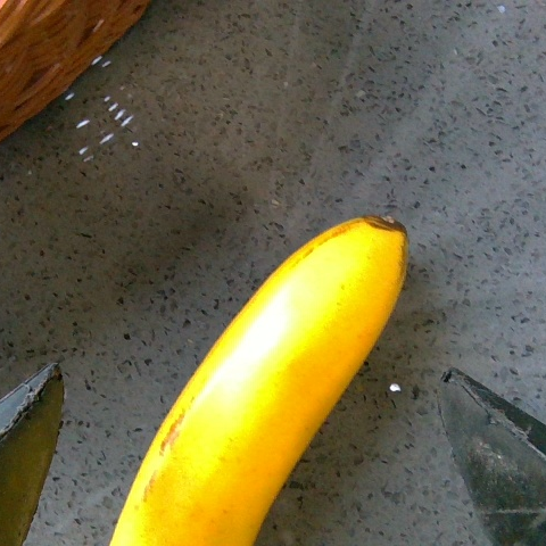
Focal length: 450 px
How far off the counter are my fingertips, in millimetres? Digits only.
57
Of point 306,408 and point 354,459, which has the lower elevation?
point 354,459
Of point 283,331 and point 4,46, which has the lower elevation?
point 283,331
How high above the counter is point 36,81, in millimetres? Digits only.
25
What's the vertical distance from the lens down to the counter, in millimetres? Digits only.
160
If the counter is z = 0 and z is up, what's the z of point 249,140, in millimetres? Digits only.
0
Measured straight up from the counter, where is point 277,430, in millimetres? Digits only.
36
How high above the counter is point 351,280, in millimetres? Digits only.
32
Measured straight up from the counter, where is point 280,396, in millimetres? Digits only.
37
